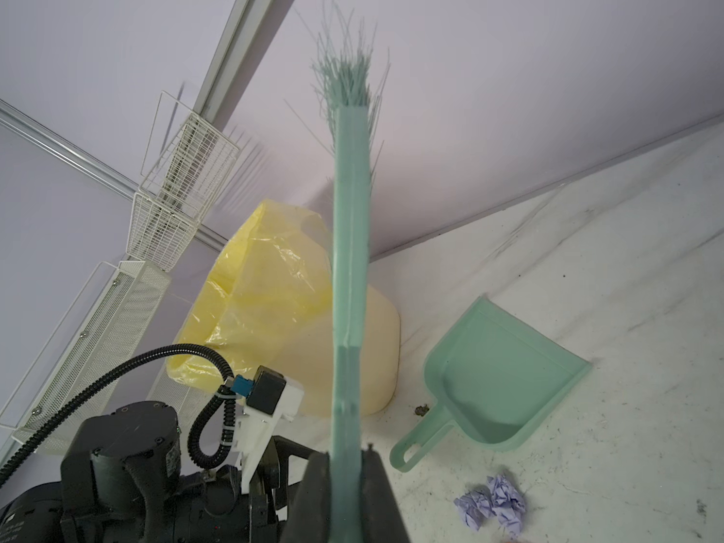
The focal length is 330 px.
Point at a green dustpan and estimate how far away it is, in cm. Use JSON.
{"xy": [500, 375], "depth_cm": 35.8}
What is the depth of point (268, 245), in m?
0.373
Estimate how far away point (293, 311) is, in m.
0.374
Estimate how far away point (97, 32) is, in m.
0.468
